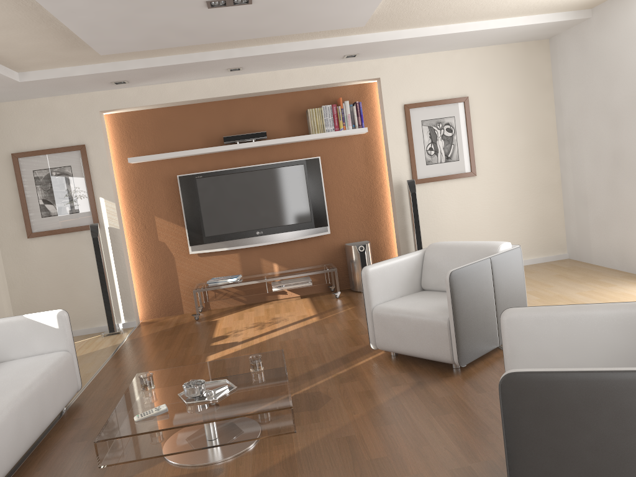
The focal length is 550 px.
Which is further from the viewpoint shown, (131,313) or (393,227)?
(393,227)

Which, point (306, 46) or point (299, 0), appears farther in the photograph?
point (306, 46)

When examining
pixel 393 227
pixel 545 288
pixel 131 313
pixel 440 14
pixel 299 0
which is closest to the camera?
pixel 299 0

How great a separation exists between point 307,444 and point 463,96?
15.0 ft

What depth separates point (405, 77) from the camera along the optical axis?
6.05m

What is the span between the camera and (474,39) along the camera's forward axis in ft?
18.6

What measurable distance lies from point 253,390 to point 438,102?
170 inches

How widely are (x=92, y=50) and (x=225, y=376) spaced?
3.00 meters

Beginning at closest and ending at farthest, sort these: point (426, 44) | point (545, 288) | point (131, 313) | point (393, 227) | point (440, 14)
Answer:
point (440, 14)
point (545, 288)
point (426, 44)
point (131, 313)
point (393, 227)

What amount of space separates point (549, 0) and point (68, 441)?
5.08 metres

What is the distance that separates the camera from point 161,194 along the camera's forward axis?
6115 mm

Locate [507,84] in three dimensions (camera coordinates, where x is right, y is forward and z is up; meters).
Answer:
(2.13, 6.18, 1.73)

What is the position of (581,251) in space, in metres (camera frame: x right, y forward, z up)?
(2.95, 6.17, -0.14)

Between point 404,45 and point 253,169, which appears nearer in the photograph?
point 404,45

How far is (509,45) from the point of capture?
614 centimetres

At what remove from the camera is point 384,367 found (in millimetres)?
3728

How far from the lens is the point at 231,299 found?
20.7 ft

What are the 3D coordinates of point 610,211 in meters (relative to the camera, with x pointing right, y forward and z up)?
(2.95, 5.54, 0.27)

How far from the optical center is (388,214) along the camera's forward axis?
21.1ft

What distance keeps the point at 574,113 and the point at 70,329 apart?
17.4 ft

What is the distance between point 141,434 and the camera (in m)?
2.48

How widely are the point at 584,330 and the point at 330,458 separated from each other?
128 centimetres

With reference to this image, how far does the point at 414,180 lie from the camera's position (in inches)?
236
